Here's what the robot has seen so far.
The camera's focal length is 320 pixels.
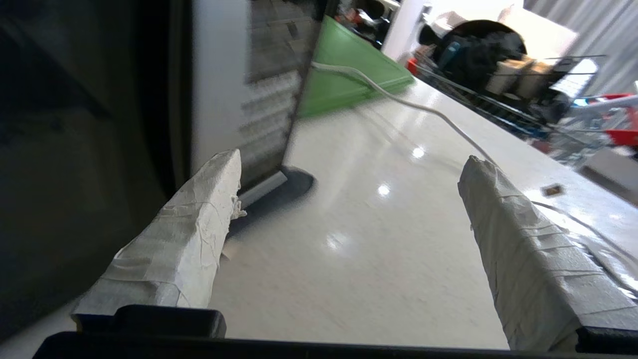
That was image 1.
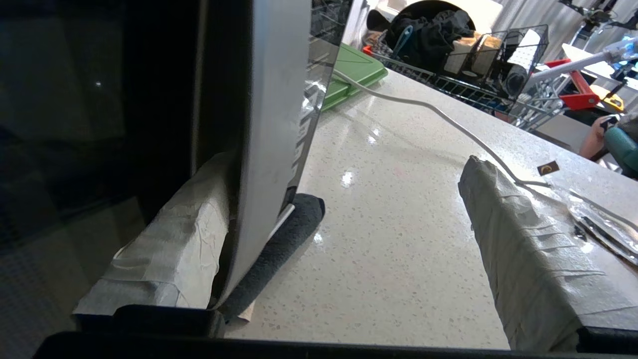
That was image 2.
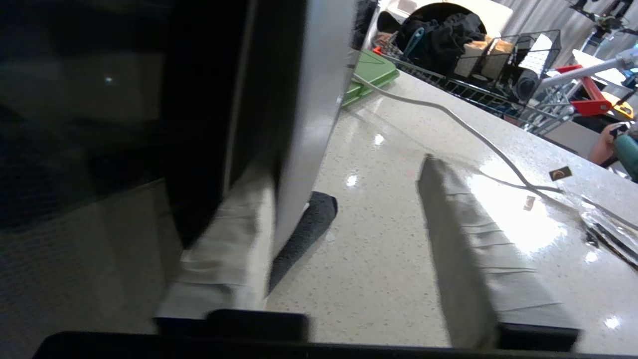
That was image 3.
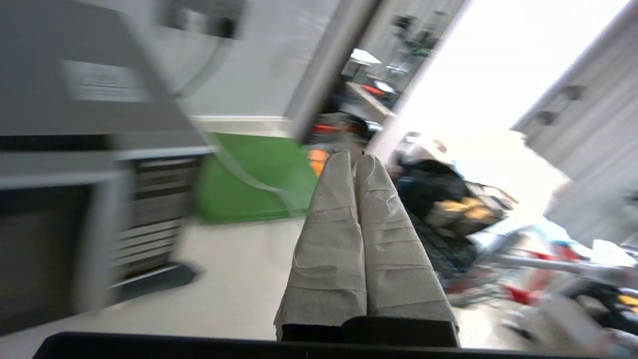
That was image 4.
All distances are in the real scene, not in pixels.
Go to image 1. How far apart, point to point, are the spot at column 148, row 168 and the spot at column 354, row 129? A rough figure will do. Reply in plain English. Close to 36 centimeters.
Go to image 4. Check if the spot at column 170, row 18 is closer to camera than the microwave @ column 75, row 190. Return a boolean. false
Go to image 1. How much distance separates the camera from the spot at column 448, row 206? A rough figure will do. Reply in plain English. Looks like 44 centimeters.
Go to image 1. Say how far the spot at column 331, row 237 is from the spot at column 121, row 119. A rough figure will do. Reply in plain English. My estimate is 24 centimeters.
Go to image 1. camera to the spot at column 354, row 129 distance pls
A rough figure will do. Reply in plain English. Roughly 51 centimeters.
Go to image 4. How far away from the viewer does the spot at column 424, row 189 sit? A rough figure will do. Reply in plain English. Depth: 127 centimeters.
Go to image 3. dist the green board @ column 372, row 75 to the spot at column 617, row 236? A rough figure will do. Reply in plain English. About 44 centimeters.
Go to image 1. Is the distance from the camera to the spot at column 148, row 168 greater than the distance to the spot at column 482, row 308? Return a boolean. false
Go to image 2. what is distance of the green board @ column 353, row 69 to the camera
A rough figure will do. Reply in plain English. About 58 centimeters from the camera.
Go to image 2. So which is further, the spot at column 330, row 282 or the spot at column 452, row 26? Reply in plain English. That's the spot at column 452, row 26.
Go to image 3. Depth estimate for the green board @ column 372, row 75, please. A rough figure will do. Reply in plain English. About 57 centimeters.
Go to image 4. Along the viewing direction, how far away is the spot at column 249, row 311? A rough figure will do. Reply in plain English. Depth: 56 centimeters.
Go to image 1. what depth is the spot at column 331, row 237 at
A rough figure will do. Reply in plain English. Depth: 35 centimeters.
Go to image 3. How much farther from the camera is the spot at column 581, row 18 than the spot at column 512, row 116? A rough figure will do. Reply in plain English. 278 centimeters farther.
